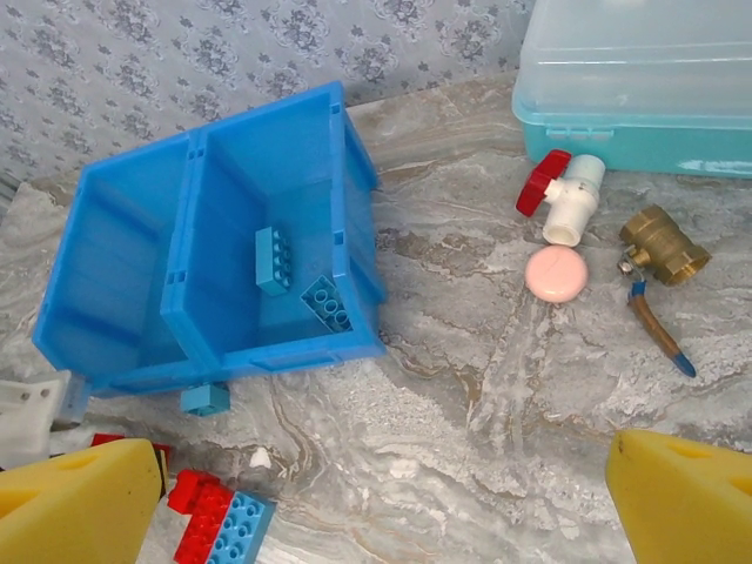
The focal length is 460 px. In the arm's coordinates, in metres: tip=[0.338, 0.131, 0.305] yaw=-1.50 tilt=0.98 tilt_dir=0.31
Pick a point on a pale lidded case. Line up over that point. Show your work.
Pale lidded case: pixel (635, 82)
Where the gripper would land: (512, 508)
Error right in the picture ~ 0.136 m
Error up in the picture ~ 0.267 m
Picture right, in the arm's axes = (cos(yaw), sin(yaw)) = (cos(-1.50), sin(-1.50)) = (0.071, -0.997)
Picture up, in the arm's axes = (-sin(yaw), cos(yaw)) = (0.997, 0.071)
Move = error right * picture right + error up * picture up = 0.136 * (0.071, -0.997) + 0.267 * (0.997, 0.071) = (0.276, -0.117) m
Goal = tip + move = (0.338, 0.131) + (0.276, -0.117) = (0.614, 0.014) m
Length of the move = sqrt(0.276**2 + (-0.117)**2) = 0.300 m
Lined up before the move (within 0.02 m)? 0.300 >= 0.02, so no
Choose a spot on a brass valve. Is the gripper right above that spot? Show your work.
Brass valve: pixel (660, 241)
Where the gripper would land: (512, 508)
Error right in the picture ~ 0.139 m
Error up in the picture ~ 0.178 m
Picture right, in the arm's axes = (cos(yaw), sin(yaw)) = (cos(-1.50), sin(-1.50)) = (0.071, -0.997)
Picture up, in the arm's axes = (-sin(yaw), cos(yaw)) = (0.997, 0.071)
Move = error right * picture right + error up * picture up = 0.139 * (0.071, -0.997) + 0.178 * (0.997, 0.071) = (0.187, -0.126) m
Goal = tip + move = (0.338, 0.131) + (0.187, -0.126) = (0.525, 0.005) m
Length of the move = sqrt(0.187**2 + (-0.126)**2) = 0.225 m
Lined up (within 0.02 m)? 0.225 >= 0.02, so no
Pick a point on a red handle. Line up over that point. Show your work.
Red handle: pixel (542, 183)
Where the gripper would land: (512, 508)
Error right in the picture ~ 0.065 m
Error up in the picture ~ 0.246 m
Picture right, in the arm's axes = (cos(yaw), sin(yaw)) = (cos(-1.50), sin(-1.50)) = (0.071, -0.997)
Picture up, in the arm's axes = (-sin(yaw), cos(yaw)) = (0.997, 0.071)
Move = error right * picture right + error up * picture up = 0.065 * (0.071, -0.997) + 0.246 * (0.997, 0.071) = (0.250, -0.047) m
Goal = tip + move = (0.338, 0.131) + (0.250, -0.047) = (0.588, 0.084) m
Length of the move = sqrt(0.250**2 + (-0.047)**2) = 0.254 m
Lined up before the move (within 0.02 m)? 0.254 >= 0.02, so no
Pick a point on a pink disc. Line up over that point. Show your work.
Pink disc: pixel (556, 273)
Where the gripper would land: (512, 508)
Error right in the picture ~ 0.062 m
Error up in the picture ~ 0.172 m
Picture right, in the arm's axes = (cos(yaw), sin(yaw)) = (cos(-1.50), sin(-1.50)) = (0.071, -0.997)
Picture up, in the arm's axes = (-sin(yaw), cos(yaw)) = (0.997, 0.071)
Move = error right * picture right + error up * picture up = 0.062 * (0.071, -0.997) + 0.172 * (0.997, 0.071) = (0.176, -0.050) m
Goal = tip + move = (0.338, 0.131) + (0.176, -0.050) = (0.514, 0.081) m
Length of the move = sqrt(0.176**2 + (-0.050)**2) = 0.183 m
Lined up before the move (within 0.02 m)? 0.183 >= 0.02, so no
